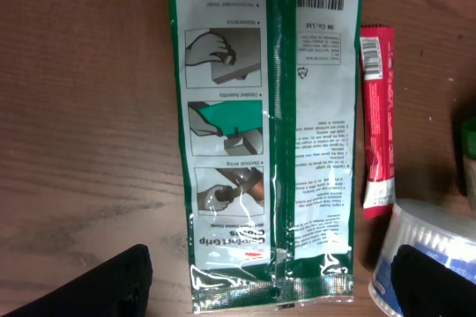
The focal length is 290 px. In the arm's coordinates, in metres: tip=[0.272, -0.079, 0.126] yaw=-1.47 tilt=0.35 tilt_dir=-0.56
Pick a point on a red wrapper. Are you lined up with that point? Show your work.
Red wrapper: at (377, 36)
Going straight down, the gripper lands at: (234, 175)
Gap right in the picture: about 0.112 m
Gap up in the picture: about 0.104 m
Picture right, in the arm's axes = (cos(yaw), sin(yaw)) = (cos(-1.47), sin(-1.47)) = (0.101, -0.995)
Picture up, in the arm's axes = (-sin(yaw), cos(yaw)) = (0.995, 0.101)
Move = gap right * picture right + gap up * picture up = 0.112 * (0.101, -0.995) + 0.104 * (0.995, 0.101) = (0.115, -0.101) m
New position = tip + move = (0.272, -0.079) + (0.115, -0.101) = (0.387, -0.180) m
Length of the move = sqrt(0.115^2 + (-0.101)^2) = 0.153 m
Lined up (within 0.02 m)? 0.153 >= 0.02, so no
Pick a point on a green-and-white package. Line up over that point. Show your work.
Green-and-white package: at (267, 51)
Going straight down, the gripper lands at: (234, 175)
Gap right in the picture: about 0.023 m
Gap up in the picture: about 0.086 m
Picture right, in the arm's axes = (cos(yaw), sin(yaw)) = (cos(-1.47), sin(-1.47)) = (0.101, -0.995)
Picture up, in the arm's axes = (-sin(yaw), cos(yaw)) = (0.995, 0.101)
Move = gap right * picture right + gap up * picture up = 0.023 * (0.101, -0.995) + 0.086 * (0.995, 0.101) = (0.088, -0.014) m
New position = tip + move = (0.272, -0.079) + (0.088, -0.014) = (0.360, -0.093) m
Length of the move = sqrt(0.088^2 + (-0.014)^2) = 0.089 m
Lined up before moving (within 0.02 m)? 0.089 >= 0.02, so no
